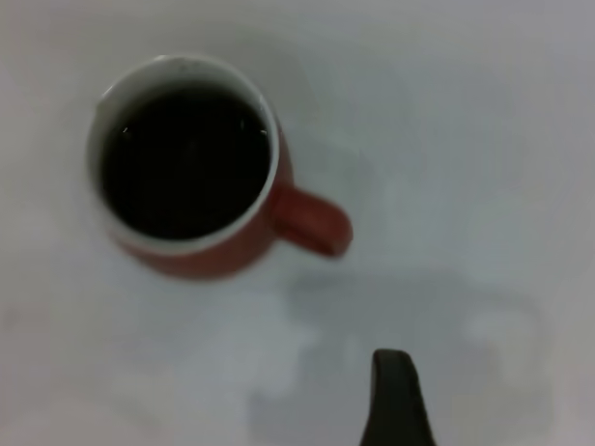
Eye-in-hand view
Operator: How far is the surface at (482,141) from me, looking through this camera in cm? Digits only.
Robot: 34.5
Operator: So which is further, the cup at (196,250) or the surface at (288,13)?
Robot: surface at (288,13)
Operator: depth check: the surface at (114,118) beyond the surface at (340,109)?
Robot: No.
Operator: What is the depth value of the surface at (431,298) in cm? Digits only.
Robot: 32.4
